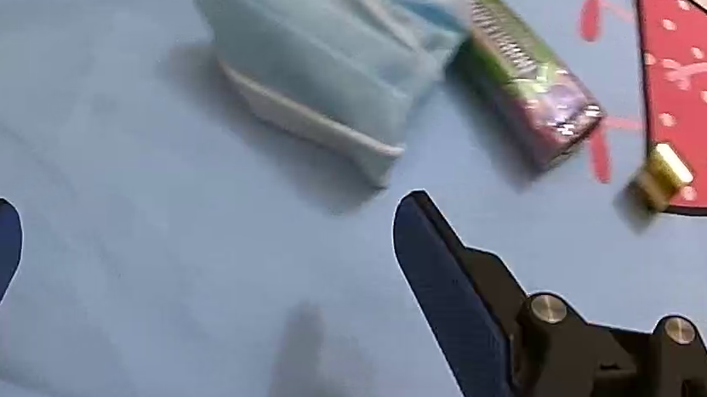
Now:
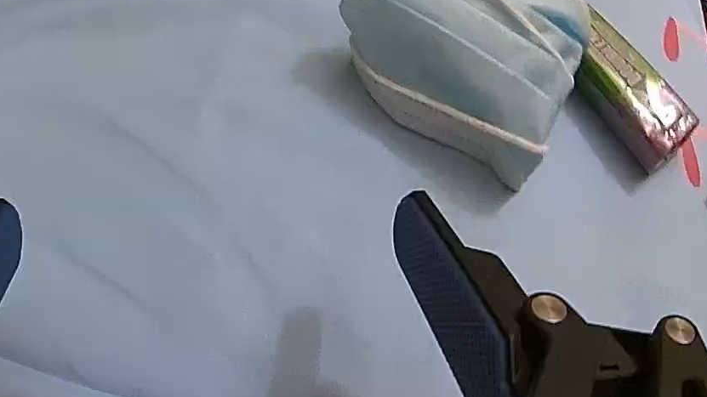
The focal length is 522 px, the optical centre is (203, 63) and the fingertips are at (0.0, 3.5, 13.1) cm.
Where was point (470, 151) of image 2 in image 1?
[334, 148]
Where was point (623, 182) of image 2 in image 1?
[512, 179]
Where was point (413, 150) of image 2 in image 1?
[274, 147]
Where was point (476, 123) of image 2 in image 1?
[325, 122]
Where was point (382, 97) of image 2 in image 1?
[243, 92]
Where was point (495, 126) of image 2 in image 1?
[344, 125]
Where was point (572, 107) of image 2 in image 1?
[455, 97]
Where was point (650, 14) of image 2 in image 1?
out of view
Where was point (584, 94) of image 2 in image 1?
[472, 83]
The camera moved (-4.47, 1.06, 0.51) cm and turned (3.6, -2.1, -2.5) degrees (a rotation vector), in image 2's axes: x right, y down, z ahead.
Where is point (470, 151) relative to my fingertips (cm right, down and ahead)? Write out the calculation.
In image 1: (334, 148)
Lens distortion: too large to triangulate
Depth by eye ~ 16.0 cm
Right of the camera ~ 9.1 cm
Down from the camera ~ 3.0 cm
From the fingertips = (right, down, depth) - fingertips = (9.1, 3.0, 16.0) - (0.0, 3.5, 13.1) = (9.1, -0.5, 2.9) cm
Would closing now pinch that exact spot? no
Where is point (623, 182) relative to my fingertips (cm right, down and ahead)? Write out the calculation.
In image 1: (512, 179)
Lens distortion: too large to triangulate
Depth by eye ~ 14.2 cm
Right of the camera ~ 15.4 cm
Down from the camera ~ 4.4 cm
From the fingertips = (right, down, depth) - fingertips = (15.4, 4.4, 14.2) - (0.0, 3.5, 13.1) = (15.4, 0.9, 1.1) cm
Would closing now pinch that exact spot? no
